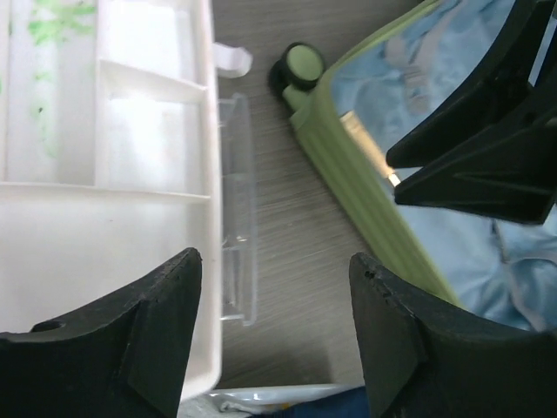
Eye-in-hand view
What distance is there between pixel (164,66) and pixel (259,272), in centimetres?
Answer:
I get 27.8cm.
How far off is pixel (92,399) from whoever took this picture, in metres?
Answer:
It's about 0.063m away.
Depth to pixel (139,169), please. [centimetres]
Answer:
Estimated at 19.8cm.
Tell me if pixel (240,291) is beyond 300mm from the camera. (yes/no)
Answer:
Yes
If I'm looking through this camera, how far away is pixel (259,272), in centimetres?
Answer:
I'd say 43.7cm.
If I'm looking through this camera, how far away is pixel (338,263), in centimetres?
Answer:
46.9cm.
